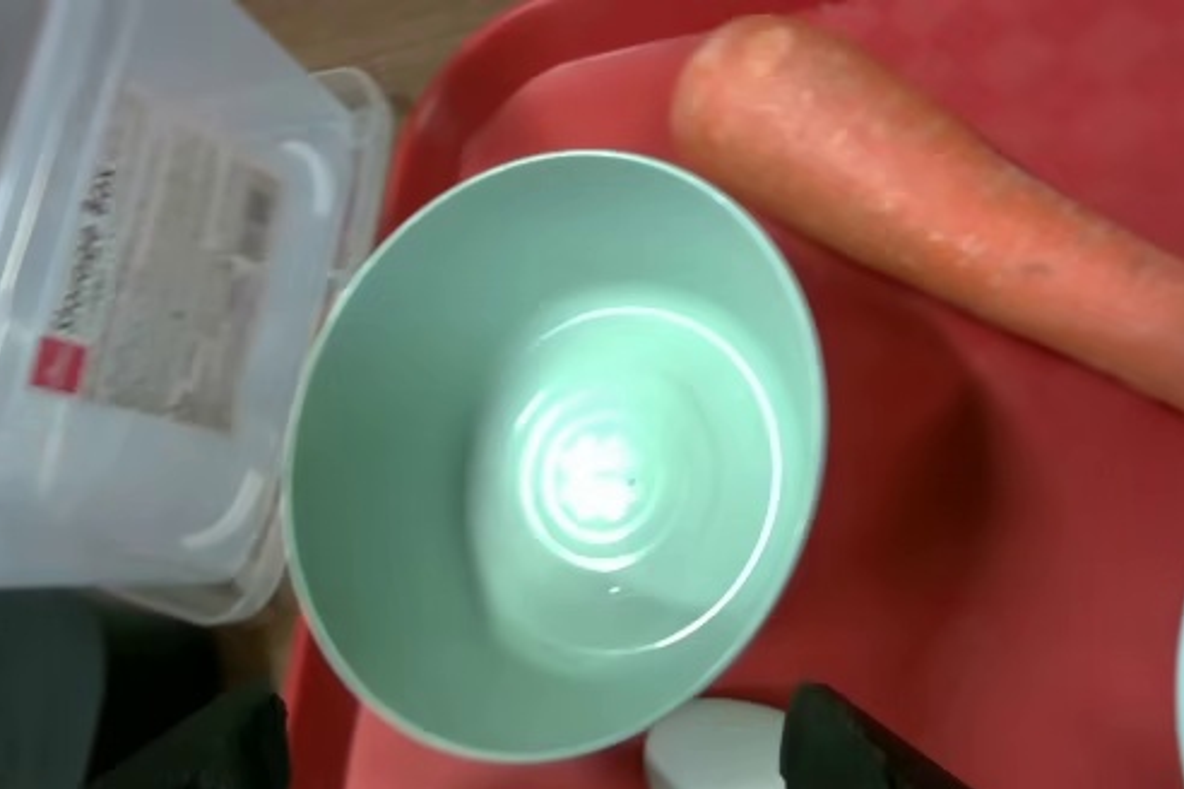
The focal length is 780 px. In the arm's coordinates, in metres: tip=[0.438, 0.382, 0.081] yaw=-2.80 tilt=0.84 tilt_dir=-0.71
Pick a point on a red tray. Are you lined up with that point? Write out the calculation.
Red tray: pixel (925, 554)
Spot straight below the gripper: (660, 700)
Error right in the picture: about 0.042 m
Error up in the picture: about 0.028 m
Picture right, in the arm's axes = (cos(yaw), sin(yaw)) = (cos(-2.80), sin(-2.80)) = (-0.942, -0.335)
Picture up, in the arm's axes = (-sin(yaw), cos(yaw)) = (0.335, -0.942)
Move = error right * picture right + error up * picture up = 0.042 * (-0.942, -0.335) + 0.028 * (0.335, -0.942) = (-0.030, -0.040) m
Goal = tip + move = (0.438, 0.382) + (-0.030, -0.040) = (0.408, 0.342) m
Length of the move = sqrt((-0.030)^2 + (-0.040)^2) = 0.050 m
Lined up (within 0.02 m)? 0.050 >= 0.02, so no
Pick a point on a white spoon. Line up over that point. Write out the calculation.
White spoon: pixel (732, 768)
Spot straight below the gripper: (660, 700)
Error right in the picture: about 0.004 m
Error up in the picture: about -0.013 m
Picture right, in the arm's axes = (cos(yaw), sin(yaw)) = (cos(-2.80), sin(-2.80)) = (-0.942, -0.335)
Picture up, in the arm's axes = (-sin(yaw), cos(yaw)) = (0.335, -0.942)
Move = error right * picture right + error up * picture up = 0.004 * (-0.942, -0.335) + (-0.013) * (0.335, -0.942) = (-0.008, 0.011) m
Goal = tip + move = (0.438, 0.382) + (-0.008, 0.011) = (0.430, 0.393) m
Length of the move = sqrt((-0.008)^2 + 0.011^2) = 0.014 m
Lined up to begin with (within 0.02 m)? 0.014 < 0.02, so yes
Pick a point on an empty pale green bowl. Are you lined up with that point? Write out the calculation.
Empty pale green bowl: pixel (564, 458)
Spot straight below the gripper: (660, 700)
Error right in the picture: about -0.036 m
Error up in the picture: about 0.055 m
Picture right, in the arm's axes = (cos(yaw), sin(yaw)) = (cos(-2.80), sin(-2.80)) = (-0.942, -0.335)
Picture up, in the arm's axes = (-sin(yaw), cos(yaw)) = (0.335, -0.942)
Move = error right * picture right + error up * picture up = -0.036 * (-0.942, -0.335) + 0.055 * (0.335, -0.942) = (0.052, -0.040) m
Goal = tip + move = (0.438, 0.382) + (0.052, -0.040) = (0.490, 0.342) m
Length of the move = sqrt(0.052^2 + (-0.040)^2) = 0.066 m
Lined up (within 0.02 m)? 0.066 >= 0.02, so no
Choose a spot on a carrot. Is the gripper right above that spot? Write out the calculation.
Carrot: pixel (973, 220)
Spot straight below the gripper: (660, 700)
Error right in the picture: about 0.058 m
Error up in the picture: about 0.082 m
Picture right, in the arm's axes = (cos(yaw), sin(yaw)) = (cos(-2.80), sin(-2.80)) = (-0.942, -0.335)
Picture up, in the arm's axes = (-sin(yaw), cos(yaw)) = (0.335, -0.942)
Move = error right * picture right + error up * picture up = 0.058 * (-0.942, -0.335) + 0.082 * (0.335, -0.942) = (-0.027, -0.097) m
Goal = tip + move = (0.438, 0.382) + (-0.027, -0.097) = (0.411, 0.285) m
Length of the move = sqrt((-0.027)^2 + (-0.097)^2) = 0.101 m
Lined up (within 0.02 m)? 0.101 >= 0.02, so no
